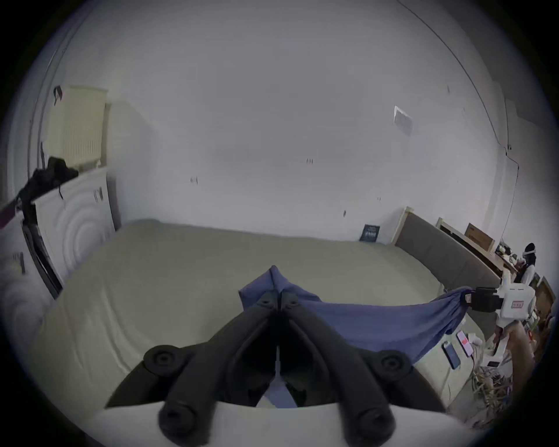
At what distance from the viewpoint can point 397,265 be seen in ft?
2.927

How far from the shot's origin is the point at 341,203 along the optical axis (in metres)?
1.062

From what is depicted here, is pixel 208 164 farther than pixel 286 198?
No

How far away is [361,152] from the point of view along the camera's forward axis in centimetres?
92.3

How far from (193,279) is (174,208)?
1.840 feet

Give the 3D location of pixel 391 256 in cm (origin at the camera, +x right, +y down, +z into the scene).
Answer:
(80.5, 23.1, 100.1)

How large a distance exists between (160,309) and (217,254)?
37.3 cm

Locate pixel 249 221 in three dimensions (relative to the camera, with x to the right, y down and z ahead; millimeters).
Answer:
(-184, -14, 1011)

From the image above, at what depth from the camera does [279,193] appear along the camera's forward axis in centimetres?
96.4

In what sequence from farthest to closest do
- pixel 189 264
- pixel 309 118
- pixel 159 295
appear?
pixel 309 118, pixel 189 264, pixel 159 295

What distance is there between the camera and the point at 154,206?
0.856 m

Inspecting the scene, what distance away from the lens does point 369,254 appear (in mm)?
998

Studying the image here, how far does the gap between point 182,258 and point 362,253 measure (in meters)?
1.039

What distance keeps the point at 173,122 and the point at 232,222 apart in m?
0.702

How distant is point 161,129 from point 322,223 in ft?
3.871

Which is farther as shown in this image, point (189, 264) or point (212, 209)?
point (212, 209)

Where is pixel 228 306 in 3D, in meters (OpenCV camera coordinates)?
(-0.171, 0.271, 0.488)

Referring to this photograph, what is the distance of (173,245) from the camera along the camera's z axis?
0.709 metres

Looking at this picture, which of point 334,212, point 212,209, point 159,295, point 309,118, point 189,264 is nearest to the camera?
point 159,295

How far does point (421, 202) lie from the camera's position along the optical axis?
1203mm

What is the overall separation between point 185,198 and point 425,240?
1654mm

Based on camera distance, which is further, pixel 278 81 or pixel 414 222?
pixel 414 222

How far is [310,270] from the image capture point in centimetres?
75.9
